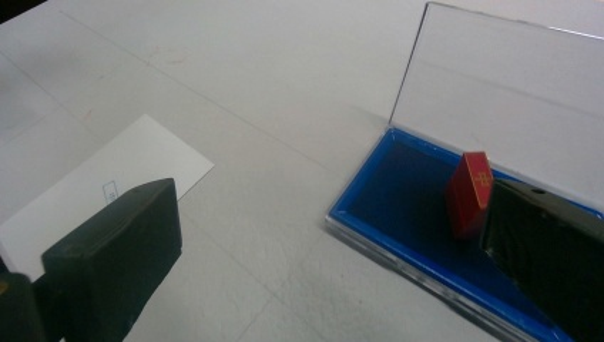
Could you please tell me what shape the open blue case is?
Shallow and rectangular
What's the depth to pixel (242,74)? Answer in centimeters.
30.7
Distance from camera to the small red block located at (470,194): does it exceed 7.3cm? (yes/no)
Yes
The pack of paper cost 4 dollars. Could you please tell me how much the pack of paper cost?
4 dollars
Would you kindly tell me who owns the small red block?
I can't tell who owns the red block from the photo.
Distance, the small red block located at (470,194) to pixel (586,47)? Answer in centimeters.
22.5
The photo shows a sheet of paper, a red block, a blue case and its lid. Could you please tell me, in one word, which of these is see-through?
Lid
